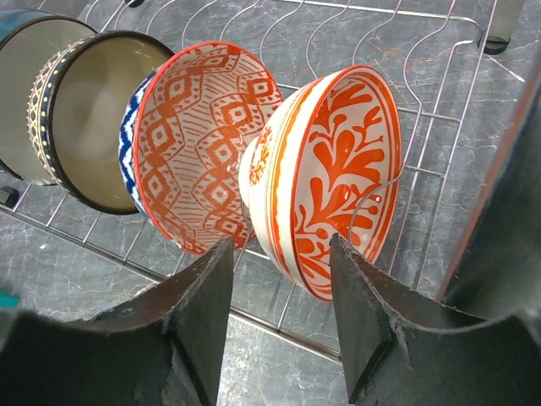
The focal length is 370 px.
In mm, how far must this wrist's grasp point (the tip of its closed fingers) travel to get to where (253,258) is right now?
129

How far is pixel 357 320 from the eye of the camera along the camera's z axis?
8.6 centimetres

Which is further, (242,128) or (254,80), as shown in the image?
(242,128)

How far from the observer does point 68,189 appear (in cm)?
20.4

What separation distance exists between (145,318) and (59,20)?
23.3 centimetres

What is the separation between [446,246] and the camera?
0.798 feet

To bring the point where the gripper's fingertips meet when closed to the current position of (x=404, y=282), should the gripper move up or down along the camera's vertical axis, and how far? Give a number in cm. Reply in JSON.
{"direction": "down", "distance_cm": 3.6}

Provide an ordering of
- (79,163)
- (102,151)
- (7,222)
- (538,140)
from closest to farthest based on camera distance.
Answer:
(538,140), (79,163), (102,151), (7,222)

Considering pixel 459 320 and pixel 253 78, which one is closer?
pixel 459 320

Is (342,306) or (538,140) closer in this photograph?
(538,140)

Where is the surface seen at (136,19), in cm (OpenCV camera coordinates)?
(-15.1, -20.8, 41.9)

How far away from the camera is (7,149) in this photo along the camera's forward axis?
226 millimetres

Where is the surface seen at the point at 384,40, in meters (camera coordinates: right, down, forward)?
(0.102, -0.145, 0.321)

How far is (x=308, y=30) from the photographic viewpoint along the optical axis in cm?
34.7

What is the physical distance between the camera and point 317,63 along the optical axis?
329mm

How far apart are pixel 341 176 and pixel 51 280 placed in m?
0.26

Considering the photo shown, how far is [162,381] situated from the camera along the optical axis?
62mm

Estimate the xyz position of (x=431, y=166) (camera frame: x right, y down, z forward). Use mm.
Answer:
(120, -27, 267)

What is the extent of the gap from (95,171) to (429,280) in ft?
0.76

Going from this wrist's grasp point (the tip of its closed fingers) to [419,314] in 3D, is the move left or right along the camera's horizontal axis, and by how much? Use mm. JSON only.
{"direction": "right", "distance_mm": 25}

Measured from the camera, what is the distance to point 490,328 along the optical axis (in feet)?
0.12

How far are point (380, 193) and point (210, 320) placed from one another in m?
0.16

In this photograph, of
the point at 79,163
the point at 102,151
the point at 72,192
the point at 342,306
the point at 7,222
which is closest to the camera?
the point at 342,306

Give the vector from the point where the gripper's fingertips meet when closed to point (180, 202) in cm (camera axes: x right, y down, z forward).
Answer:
(-5.5, -1.7, 6.0)

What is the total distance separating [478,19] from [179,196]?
11.56 inches

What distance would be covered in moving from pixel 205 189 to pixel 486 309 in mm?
182

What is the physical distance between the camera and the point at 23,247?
334 mm
